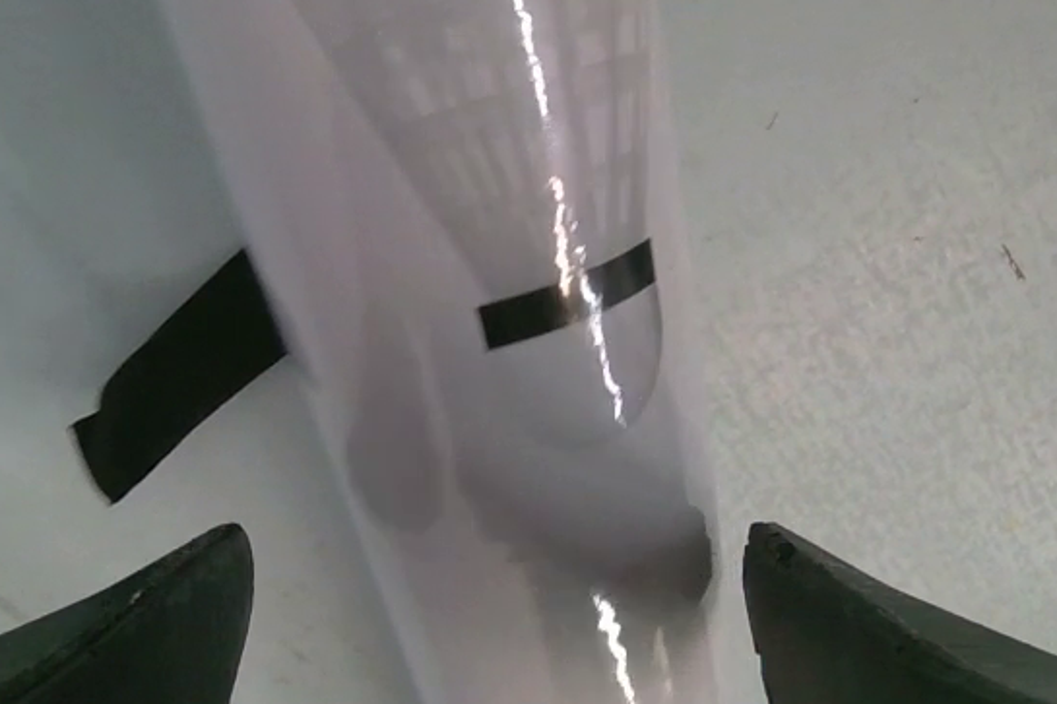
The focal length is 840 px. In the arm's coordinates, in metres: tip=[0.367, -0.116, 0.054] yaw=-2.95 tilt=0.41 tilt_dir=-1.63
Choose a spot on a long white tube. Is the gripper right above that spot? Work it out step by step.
Long white tube: at (437, 107)
Going straight down, the gripper lands at: (497, 540)
Gap right in the picture ≈ -0.009 m
Gap up in the picture ≈ 0.075 m
Picture right, in the arm's axes = (cos(yaw), sin(yaw)) = (cos(-2.95), sin(-2.95)) = (-0.982, -0.190)
Picture up, in the arm's axes = (-sin(yaw), cos(yaw)) = (0.190, -0.982)
Move = gap right * picture right + gap up * picture up = -0.009 * (-0.982, -0.190) + 0.075 * (0.190, -0.982) = (0.023, -0.072) m
New position = tip + move = (0.367, -0.116) + (0.023, -0.072) = (0.390, -0.188) m
Distance to move = sqrt(0.023^2 + (-0.072)^2) = 0.076 m
Lined up (within 0.02 m)? 0.076 >= 0.02, so no
